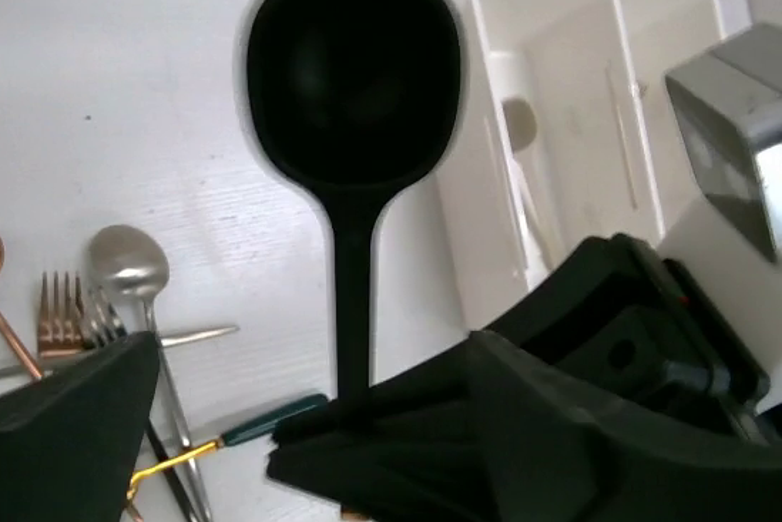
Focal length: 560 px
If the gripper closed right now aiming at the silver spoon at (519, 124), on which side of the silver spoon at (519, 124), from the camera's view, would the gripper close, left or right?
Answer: left
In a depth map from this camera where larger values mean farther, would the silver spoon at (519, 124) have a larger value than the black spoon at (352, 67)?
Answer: yes
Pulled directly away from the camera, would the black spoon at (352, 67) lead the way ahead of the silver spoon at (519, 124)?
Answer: no
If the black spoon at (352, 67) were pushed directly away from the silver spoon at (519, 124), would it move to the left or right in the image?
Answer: left
